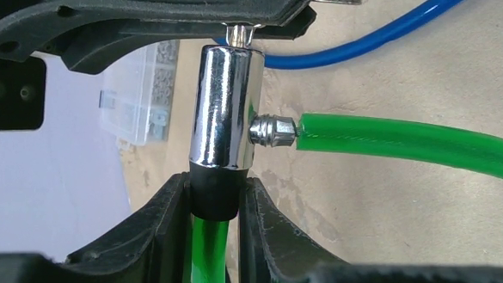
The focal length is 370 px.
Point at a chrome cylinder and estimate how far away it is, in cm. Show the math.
Pixel: (230, 70)
Opposite edges: (220, 167), (234, 47)
Apparent size = sqrt((234 - 220)**2 + (167 - 47)**2) = 121 px
Real size ~ 3.8 cm
Depth = focal length * real size / apparent size = 370 * 3.8 / 121 = 11.6 cm
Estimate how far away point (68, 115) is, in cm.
58.9
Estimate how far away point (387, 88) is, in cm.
25.3
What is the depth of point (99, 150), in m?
0.589
